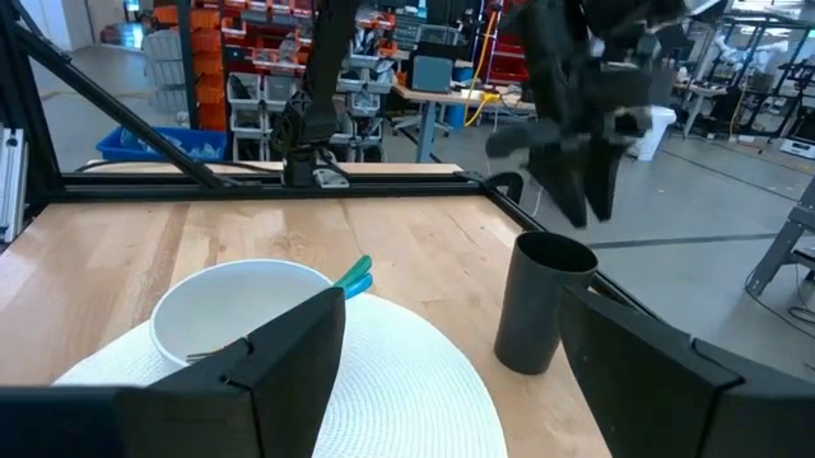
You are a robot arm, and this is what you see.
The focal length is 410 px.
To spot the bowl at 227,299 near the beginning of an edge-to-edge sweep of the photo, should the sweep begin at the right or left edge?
left

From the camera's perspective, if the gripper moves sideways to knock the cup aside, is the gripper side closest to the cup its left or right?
right

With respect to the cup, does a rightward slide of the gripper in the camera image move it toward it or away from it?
toward it

